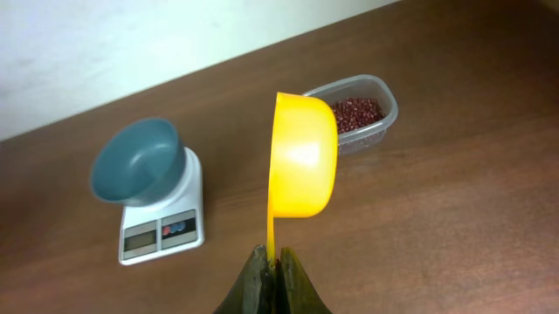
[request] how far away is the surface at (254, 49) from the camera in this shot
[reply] 73.9 cm.
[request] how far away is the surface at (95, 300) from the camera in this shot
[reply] 46.9 cm.
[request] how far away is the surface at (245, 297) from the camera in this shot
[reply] 6.1 cm.
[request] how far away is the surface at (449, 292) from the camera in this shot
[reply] 34.6 cm.
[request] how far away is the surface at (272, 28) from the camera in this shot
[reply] 70.1 cm.
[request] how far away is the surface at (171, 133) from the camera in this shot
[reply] 51.7 cm.
